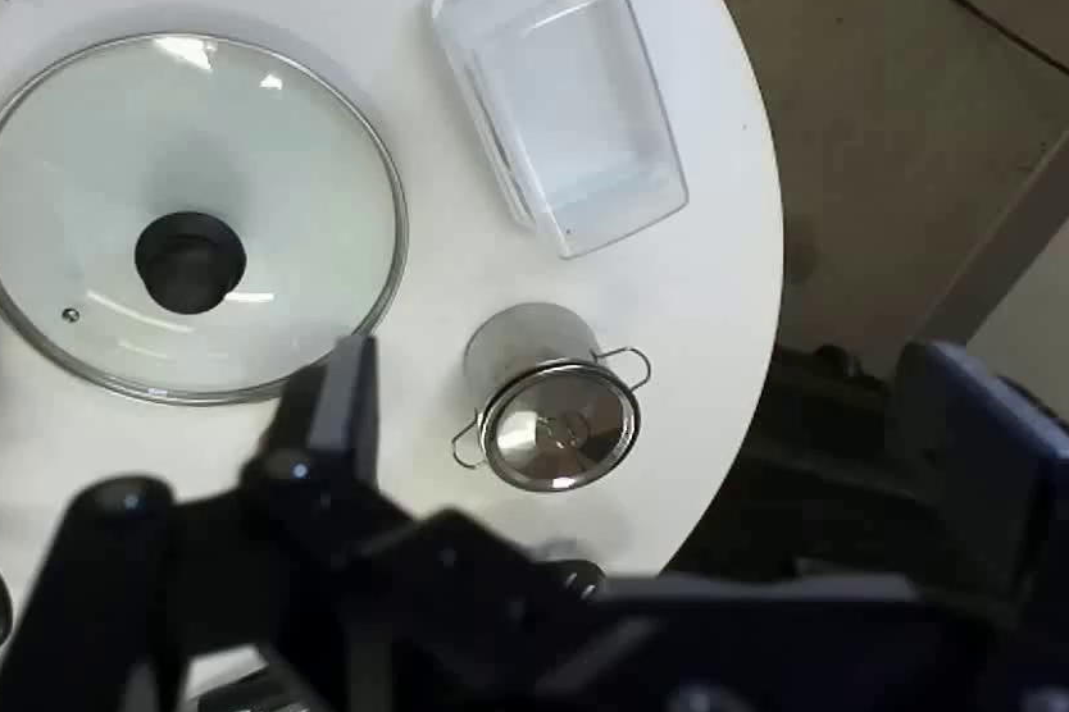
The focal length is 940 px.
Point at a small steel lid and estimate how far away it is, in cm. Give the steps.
Position in the image: (564, 415)
Endpoints: (488, 459), (634, 394)
Apparent span = sqrt((634 - 488)^2 + (459 - 394)^2) = 160 px
Actual span: about 9.0 cm
Distance = focal length * actual span / apparent span = 940 * 9.0 / 160 = 52.9 cm
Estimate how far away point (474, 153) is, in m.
0.53
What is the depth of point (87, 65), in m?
0.48
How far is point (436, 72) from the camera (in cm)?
50.2
